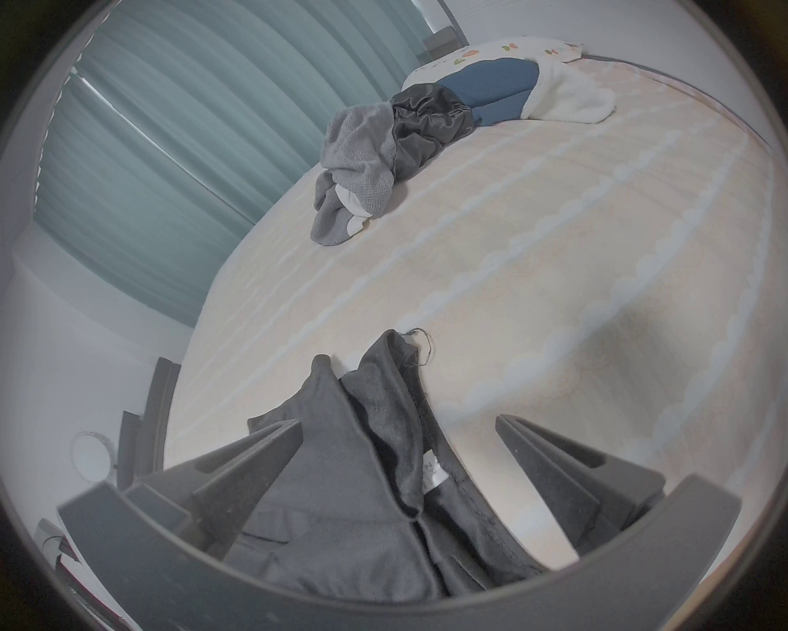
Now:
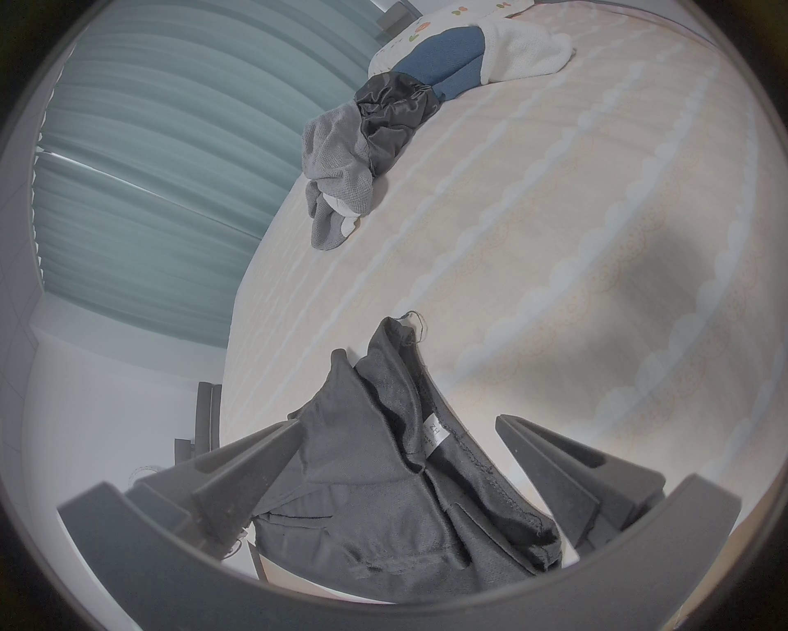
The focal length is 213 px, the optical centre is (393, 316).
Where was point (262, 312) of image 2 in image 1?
[239, 297]
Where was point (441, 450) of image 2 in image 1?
[436, 493]
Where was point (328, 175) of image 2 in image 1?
[348, 166]
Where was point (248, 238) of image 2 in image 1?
[241, 221]
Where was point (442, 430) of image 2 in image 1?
[440, 471]
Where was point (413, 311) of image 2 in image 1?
[420, 328]
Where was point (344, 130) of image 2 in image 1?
[375, 127]
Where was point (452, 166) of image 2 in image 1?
[482, 187]
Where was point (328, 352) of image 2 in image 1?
[309, 356]
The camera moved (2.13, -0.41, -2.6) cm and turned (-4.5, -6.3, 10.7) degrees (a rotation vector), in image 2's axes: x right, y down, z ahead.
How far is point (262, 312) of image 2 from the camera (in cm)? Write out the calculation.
Same point in image 1: (239, 297)
Lens distortion: too large to triangulate
Depth by eye: about 56.2 cm
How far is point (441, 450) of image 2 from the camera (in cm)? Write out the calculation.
Same point in image 1: (436, 493)
Lens distortion: too large to triangulate
Depth by eye: about 12.9 cm
